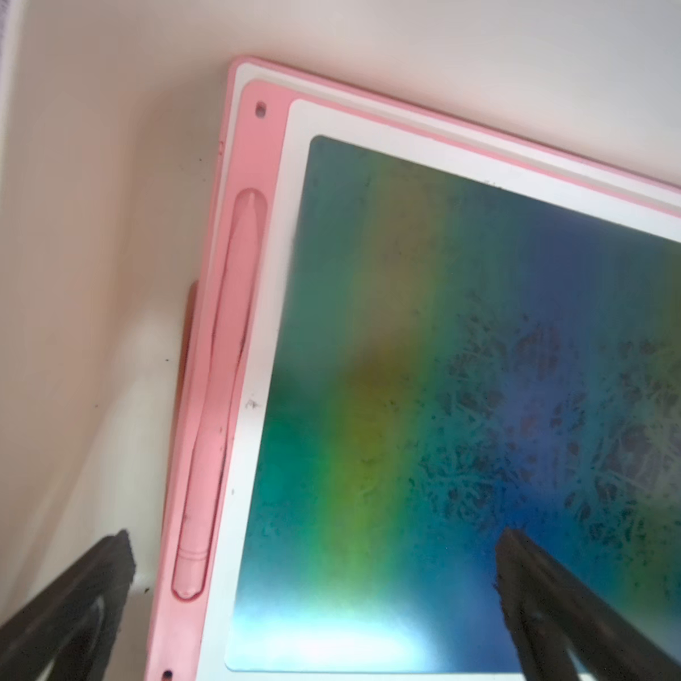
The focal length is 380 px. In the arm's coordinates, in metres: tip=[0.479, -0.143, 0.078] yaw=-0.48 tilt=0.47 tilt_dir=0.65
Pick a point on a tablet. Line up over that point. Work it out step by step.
Tablet: at (497, 336)
Where the gripper would land: (292, 491)
Offset right in the picture ≈ 0.077 m
Offset up in the picture ≈ 0.047 m
Picture right, in the arm's axes = (cos(yaw), sin(yaw)) = (cos(-0.48), sin(-0.48)) = (0.887, -0.462)
Picture up, in the arm's axes = (-sin(yaw), cos(yaw)) = (0.462, 0.887)
Move = offset right × picture right + offset up × picture up = 0.077 × (0.887, -0.462) + 0.047 × (0.462, 0.887) = (0.090, 0.006) m
New position = tip + move = (0.479, -0.143) + (0.090, 0.006) = (0.569, -0.137) m
Distance to move = √(0.090² + 0.006²) = 0.090 m
Lined up before the move (within 0.02 m)? 0.090 ≥ 0.02, so no
